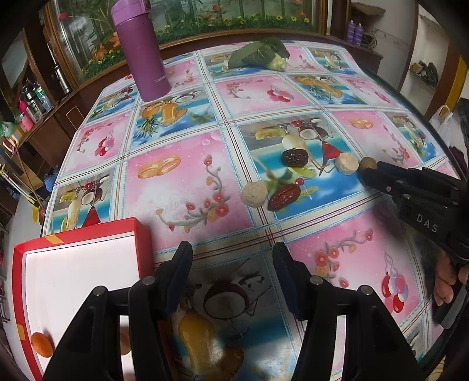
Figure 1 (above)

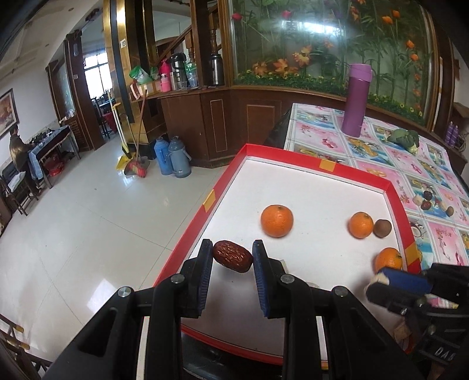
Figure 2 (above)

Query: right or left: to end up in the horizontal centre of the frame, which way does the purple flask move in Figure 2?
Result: left
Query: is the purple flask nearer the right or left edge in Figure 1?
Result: left
